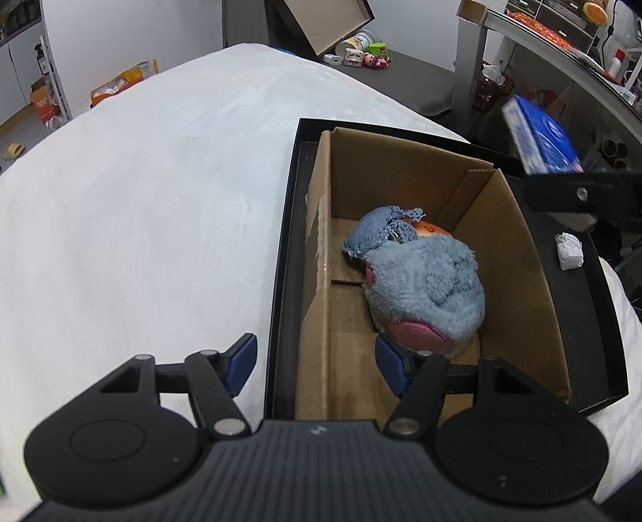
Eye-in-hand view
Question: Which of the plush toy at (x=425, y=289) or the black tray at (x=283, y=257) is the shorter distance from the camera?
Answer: The plush toy is closer to the camera.

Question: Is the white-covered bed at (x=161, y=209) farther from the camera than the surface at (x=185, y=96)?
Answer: No

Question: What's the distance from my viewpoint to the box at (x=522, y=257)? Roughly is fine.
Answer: Roughly 18 centimeters from the viewpoint.

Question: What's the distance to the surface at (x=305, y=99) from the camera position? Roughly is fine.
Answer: Its depth is about 41 centimeters.

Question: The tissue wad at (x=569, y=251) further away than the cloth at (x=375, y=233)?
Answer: Yes

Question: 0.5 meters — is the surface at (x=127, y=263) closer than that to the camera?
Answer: Yes

